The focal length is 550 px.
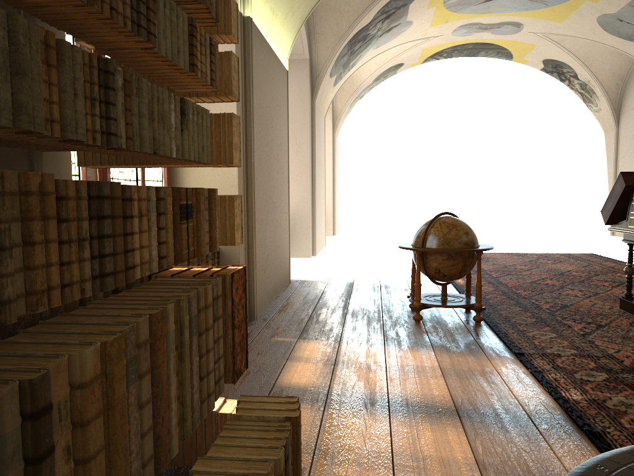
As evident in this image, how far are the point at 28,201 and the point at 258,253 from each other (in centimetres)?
647

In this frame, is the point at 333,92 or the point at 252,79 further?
the point at 333,92

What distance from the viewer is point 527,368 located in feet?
17.3

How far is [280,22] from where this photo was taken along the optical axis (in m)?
8.86

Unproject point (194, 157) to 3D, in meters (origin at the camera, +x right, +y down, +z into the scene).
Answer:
(-0.54, -0.41, 2.43)

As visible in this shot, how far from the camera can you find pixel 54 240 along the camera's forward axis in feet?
4.24

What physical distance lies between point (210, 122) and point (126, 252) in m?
1.34

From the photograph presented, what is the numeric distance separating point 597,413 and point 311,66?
12.3 meters

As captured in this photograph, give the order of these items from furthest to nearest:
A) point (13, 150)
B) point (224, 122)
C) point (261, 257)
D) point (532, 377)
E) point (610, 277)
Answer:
point (610, 277) > point (261, 257) > point (532, 377) > point (224, 122) > point (13, 150)

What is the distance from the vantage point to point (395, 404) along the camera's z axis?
4420 mm

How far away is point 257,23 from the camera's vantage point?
7579 millimetres

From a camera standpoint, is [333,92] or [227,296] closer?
[227,296]

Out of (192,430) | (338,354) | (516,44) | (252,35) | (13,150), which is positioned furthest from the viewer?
(516,44)

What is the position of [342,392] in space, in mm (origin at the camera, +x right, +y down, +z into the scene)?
(219, 1225, 4686)

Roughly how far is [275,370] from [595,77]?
20.4 meters

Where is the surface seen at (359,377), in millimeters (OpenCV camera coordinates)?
(391, 1186, 5063)

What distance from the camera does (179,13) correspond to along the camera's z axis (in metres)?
2.11

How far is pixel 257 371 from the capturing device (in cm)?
526

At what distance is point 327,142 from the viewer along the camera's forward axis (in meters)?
22.3

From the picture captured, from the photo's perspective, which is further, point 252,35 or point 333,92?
point 333,92

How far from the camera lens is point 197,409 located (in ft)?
7.67

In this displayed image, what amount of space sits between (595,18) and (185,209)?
18.3m

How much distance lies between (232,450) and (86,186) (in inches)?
57.1
